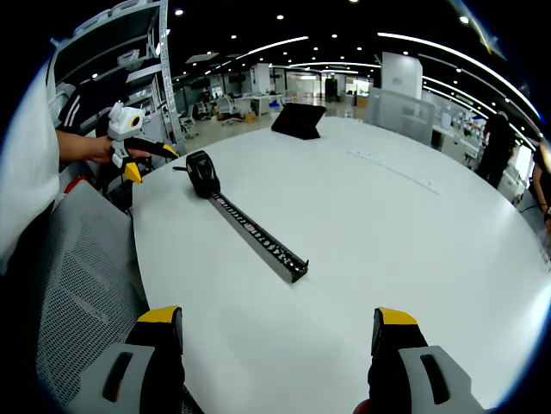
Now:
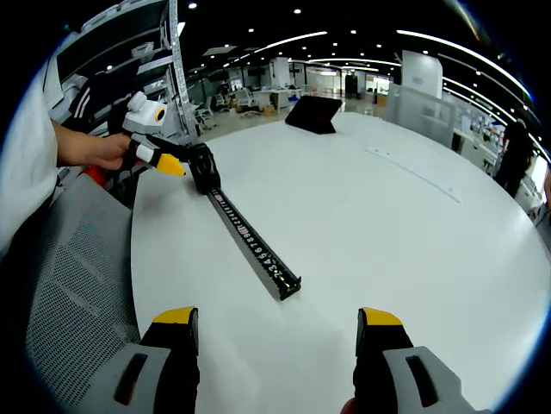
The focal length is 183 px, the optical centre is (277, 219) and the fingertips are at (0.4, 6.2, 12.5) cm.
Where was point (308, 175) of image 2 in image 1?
[300, 177]
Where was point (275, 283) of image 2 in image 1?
[286, 268]
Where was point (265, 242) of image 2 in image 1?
[272, 236]
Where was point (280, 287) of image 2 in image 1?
[291, 271]
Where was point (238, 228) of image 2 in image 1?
[244, 226]
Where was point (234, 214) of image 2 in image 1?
[238, 214]
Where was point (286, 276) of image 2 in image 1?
[294, 262]
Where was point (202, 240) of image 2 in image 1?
[211, 239]
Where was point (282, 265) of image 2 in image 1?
[290, 253]
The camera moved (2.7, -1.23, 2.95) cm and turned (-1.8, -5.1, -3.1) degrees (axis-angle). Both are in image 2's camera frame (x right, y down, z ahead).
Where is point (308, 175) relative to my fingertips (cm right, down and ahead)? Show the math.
Same point in image 1: (300, 177)
Lens distortion: small
Without the rotation = (300, 177) rotated by (1.8, 5.1, 3.1) degrees = (319, 172)
Parallax in x = 319 − 308 = 11 px
Pixels from centre = 319 − 277 = 42 px
Depth = (focal length × move right − pixels from centre × move ahead) ÷ parallax = (183 × 2.7 − 42 × 2.95) ÷ 11 = (494.1 − 123.9) ÷ 11 = 370.2 ÷ 11 = 33.7 cm
Right of the camera ≈ 5.9 cm
Down from the camera ≈ -8.3 cm
Offset = (right, down, depth) − fingertips = (5.9, -8.3, 33.7) − (0.4, 6.2, 12.5) = (5.5, -14.5, 21.2) cm
Between the fingers? no
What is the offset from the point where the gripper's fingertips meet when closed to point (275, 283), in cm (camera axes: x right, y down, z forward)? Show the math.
Same point in image 1: (286, 268)
Lens distortion: small
Without the rotation = (286, 268) rotated by (1.8, 5.1, 3.1) degrees = (300, 263)
Parallax in x = 300 − 275 = 25 px
Pixels from centre = 300 − 277 = 23 px
Depth = (focal length × move right − pixels from centre × move ahead) ÷ parallax = (183 × 2.7 − 23 × 2.95) ÷ 25 = (494.1 − 67.85) ÷ 25 = 426.25 ÷ 25 = 17.1 cm
Right of the camera ≈ -0.3 cm
Down from the camera ≈ 6.2 cm
Offset = (right, down, depth) − fingertips = (-0.3, 6.2, 17.1) − (0.4, 6.2, 12.5) = (-0.7, 0.0, 4.6) cm
Between the fingers? no
